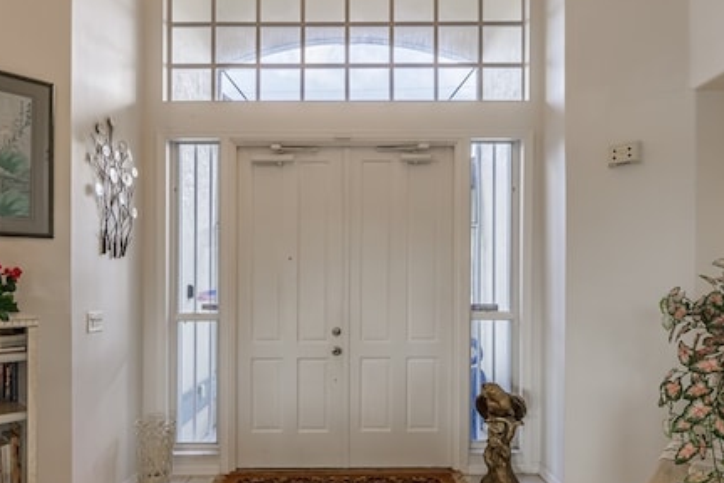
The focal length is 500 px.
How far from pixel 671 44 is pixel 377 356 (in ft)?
8.69

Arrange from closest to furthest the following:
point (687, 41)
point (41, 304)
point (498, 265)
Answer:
point (41, 304) → point (687, 41) → point (498, 265)

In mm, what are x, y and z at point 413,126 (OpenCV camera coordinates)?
(358, -801, 3575)

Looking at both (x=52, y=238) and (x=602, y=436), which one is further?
(x=602, y=436)

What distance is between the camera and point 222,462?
3.40 metres

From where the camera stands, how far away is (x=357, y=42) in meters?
3.70

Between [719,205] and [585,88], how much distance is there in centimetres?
102

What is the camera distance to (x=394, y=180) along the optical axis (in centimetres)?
362

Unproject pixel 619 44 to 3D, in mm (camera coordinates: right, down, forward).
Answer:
(1546, -1177, 3112)

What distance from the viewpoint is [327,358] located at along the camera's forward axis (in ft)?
11.6

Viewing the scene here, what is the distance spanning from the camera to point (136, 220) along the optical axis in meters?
3.42

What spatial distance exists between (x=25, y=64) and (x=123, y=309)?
4.86ft

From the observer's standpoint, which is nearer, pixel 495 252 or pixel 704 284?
pixel 704 284

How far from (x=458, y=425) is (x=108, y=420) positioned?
2.31 meters

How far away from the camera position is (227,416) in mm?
3432

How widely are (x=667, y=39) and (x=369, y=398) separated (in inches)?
115

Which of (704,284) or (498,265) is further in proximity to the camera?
(498,265)

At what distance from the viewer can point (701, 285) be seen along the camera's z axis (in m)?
2.84

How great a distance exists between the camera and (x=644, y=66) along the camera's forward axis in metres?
3.04

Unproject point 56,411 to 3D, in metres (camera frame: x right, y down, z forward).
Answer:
(-1.58, 0.88, 2.50)

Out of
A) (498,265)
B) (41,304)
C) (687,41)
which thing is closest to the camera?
(41,304)

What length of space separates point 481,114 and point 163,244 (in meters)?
2.42

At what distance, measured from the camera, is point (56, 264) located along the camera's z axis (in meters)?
2.54
